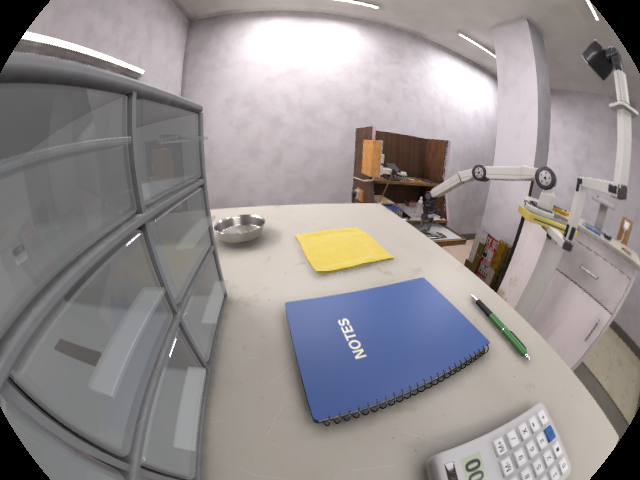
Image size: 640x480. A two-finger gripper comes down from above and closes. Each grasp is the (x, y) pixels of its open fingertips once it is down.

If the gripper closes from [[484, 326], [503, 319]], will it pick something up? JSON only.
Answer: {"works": true}

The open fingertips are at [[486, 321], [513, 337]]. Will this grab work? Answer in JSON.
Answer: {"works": false, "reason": "slips"}

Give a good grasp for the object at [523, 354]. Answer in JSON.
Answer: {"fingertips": [[489, 333], [509, 324]]}

